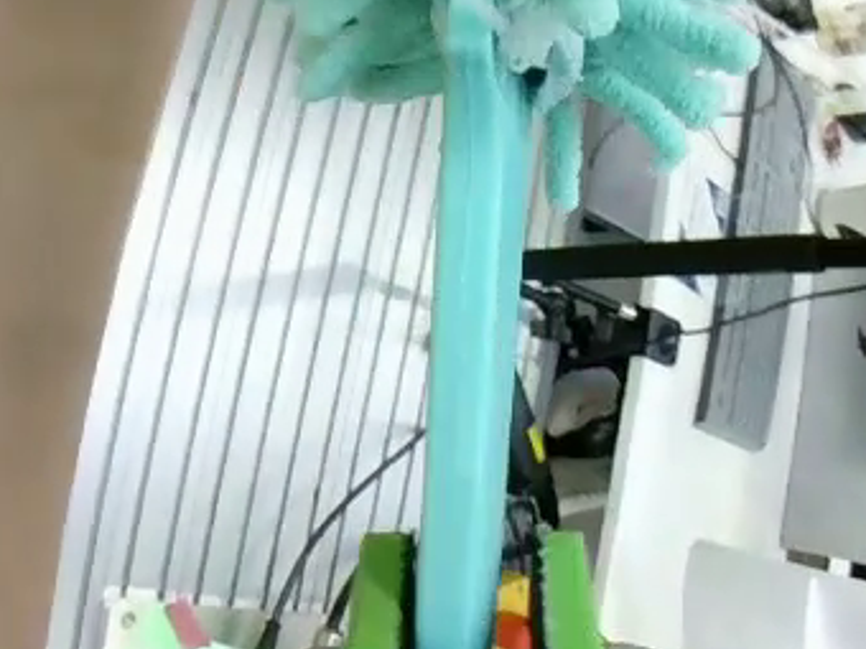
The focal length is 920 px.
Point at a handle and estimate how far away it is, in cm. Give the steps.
Pixel: (469, 477)
Edges: (426, 463), (505, 468)
Size in pixels = √((505 - 426)² + (468 - 463)²) = 79 px
Actual size ≈ 1.0 cm
Depth = focal length × actual size / size in pixels = 920 × 1.0 / 79 = 11.6 cm
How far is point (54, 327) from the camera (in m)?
0.439
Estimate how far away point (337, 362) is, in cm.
73.4
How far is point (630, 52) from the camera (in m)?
0.128
